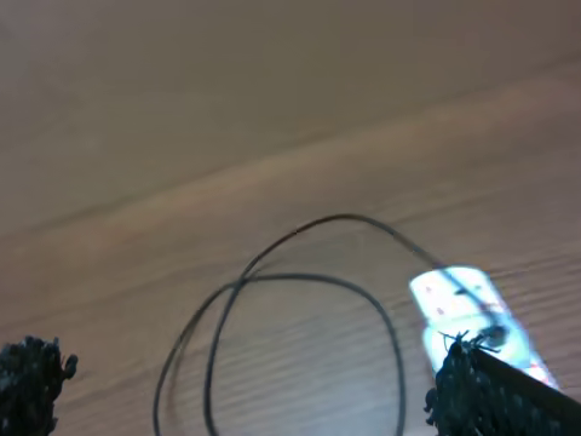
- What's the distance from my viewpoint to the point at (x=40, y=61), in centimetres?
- 40.8 cm
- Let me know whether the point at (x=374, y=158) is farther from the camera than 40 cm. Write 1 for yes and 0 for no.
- 1
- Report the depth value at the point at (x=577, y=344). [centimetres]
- 34.4 cm
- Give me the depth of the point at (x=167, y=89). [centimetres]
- 46.3 cm
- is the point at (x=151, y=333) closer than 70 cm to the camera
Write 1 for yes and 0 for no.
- 1
